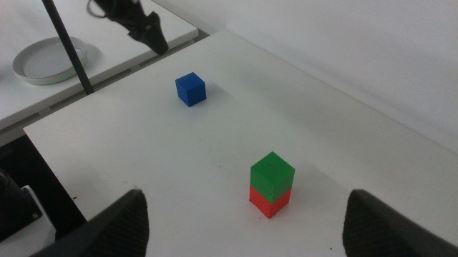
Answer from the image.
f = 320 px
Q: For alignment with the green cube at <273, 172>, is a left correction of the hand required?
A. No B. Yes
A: A
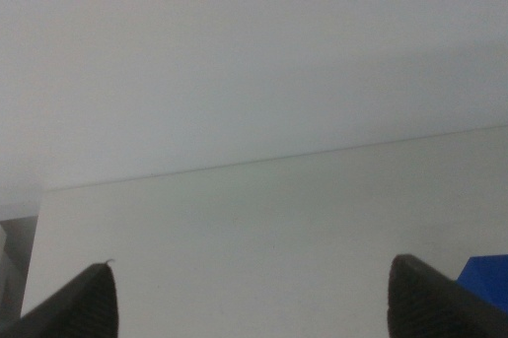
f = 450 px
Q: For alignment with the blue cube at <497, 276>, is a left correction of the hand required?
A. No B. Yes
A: A
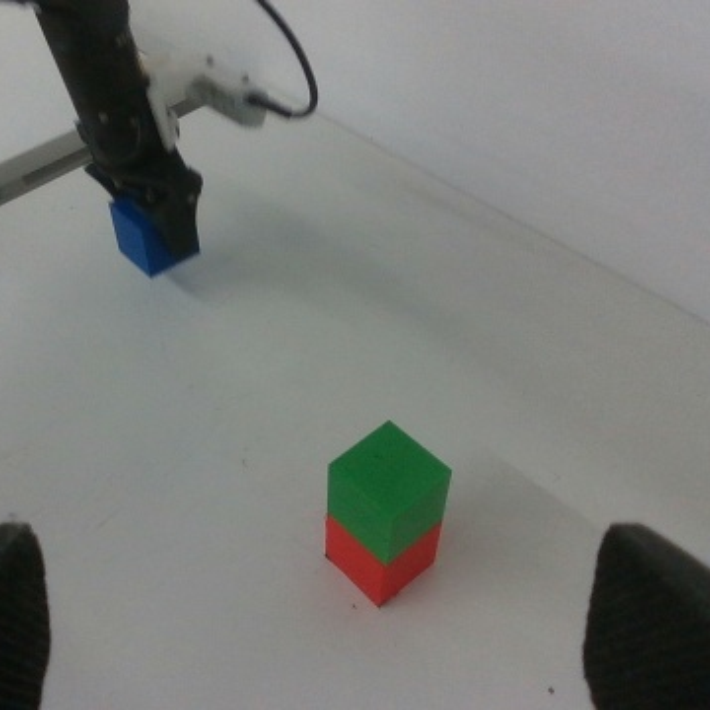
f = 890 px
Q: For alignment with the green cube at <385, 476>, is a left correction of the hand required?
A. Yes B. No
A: B
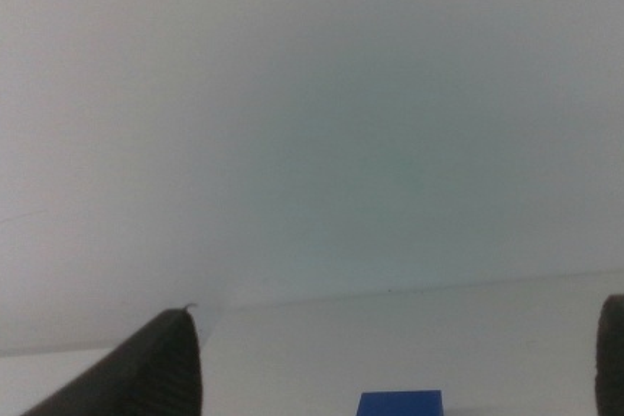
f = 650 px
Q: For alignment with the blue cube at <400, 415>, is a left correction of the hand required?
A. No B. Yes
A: A
